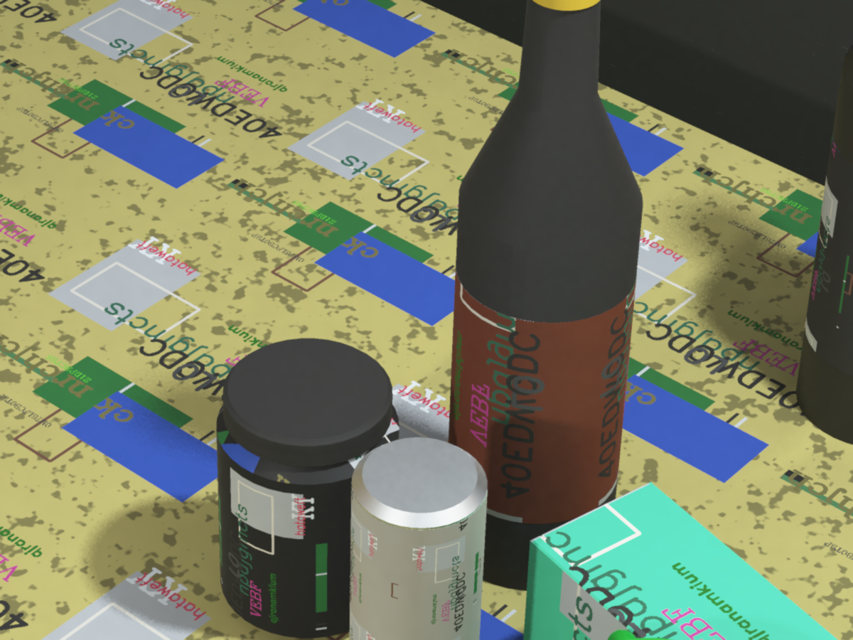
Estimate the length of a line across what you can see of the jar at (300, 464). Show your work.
Actual span ≈ 12.8 cm
Edges: (268, 631), (325, 339)
Apparent span = √((325 − 268)² + (631 − 339)²) = 298 px
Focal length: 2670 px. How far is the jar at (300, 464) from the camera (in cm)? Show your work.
Depth = focal length × actual span / apparent span = 2670 × 12.8 / 298 = 114.7 cm
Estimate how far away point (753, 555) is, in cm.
120.4
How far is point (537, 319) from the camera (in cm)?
109.0
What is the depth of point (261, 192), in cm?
142.0
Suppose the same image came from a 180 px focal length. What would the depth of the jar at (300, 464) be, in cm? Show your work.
Depth = focal length × actual span / apparent span = 180 × 12.8 / 298 = 7.7 cm
